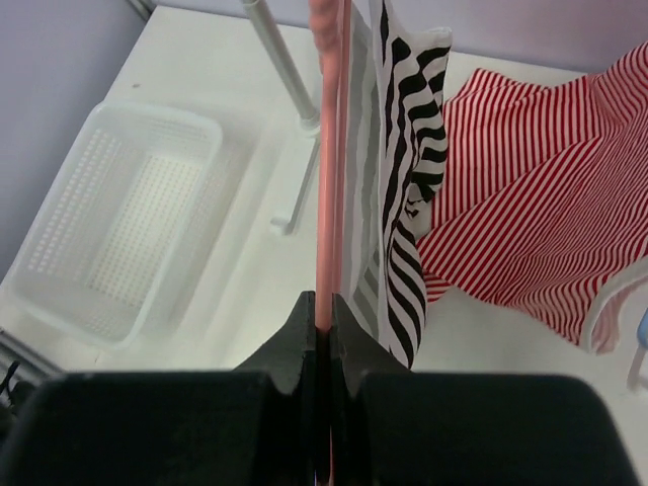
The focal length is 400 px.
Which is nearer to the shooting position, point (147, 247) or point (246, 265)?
point (246, 265)

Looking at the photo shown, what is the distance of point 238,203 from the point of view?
64.0 centimetres

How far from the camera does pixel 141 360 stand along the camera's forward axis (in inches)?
24.00

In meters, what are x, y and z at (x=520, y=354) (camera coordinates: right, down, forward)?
(0.233, 0.130, 0.476)

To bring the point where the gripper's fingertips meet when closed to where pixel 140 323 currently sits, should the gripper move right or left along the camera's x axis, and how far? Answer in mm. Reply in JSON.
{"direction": "left", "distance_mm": 241}

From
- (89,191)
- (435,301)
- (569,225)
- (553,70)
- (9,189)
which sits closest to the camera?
(569,225)

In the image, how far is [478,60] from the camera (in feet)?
1.95

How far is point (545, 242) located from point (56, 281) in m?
0.72

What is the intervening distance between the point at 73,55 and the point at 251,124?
0.41 meters

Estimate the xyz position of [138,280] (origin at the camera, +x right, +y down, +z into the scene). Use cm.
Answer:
(-31.2, 5.5, 64.8)

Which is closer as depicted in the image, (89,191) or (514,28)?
(514,28)

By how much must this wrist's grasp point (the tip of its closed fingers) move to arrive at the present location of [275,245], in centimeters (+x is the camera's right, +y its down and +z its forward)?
(-7.7, -2.2, 45.2)

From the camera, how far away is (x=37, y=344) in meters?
0.67

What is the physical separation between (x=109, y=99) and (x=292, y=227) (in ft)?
1.66

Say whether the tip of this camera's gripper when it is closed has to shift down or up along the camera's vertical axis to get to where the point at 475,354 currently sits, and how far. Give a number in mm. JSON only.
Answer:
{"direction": "down", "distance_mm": 114}

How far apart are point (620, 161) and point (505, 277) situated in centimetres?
17.2

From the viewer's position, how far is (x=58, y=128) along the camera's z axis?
2.563ft

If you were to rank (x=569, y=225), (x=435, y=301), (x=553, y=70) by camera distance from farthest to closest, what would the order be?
(x=553, y=70), (x=435, y=301), (x=569, y=225)

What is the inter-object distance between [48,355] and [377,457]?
804 millimetres

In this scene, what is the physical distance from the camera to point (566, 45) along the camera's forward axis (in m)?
0.52

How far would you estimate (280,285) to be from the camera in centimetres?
58.2

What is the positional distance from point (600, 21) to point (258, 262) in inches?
21.31

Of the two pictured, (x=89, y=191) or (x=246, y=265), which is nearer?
(x=246, y=265)

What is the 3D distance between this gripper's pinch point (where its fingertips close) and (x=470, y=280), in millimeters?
395

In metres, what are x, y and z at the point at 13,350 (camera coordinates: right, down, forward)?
(-0.547, 0.180, 0.682)

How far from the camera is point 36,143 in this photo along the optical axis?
0.76 meters

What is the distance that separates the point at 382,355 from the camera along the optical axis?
0.09 metres
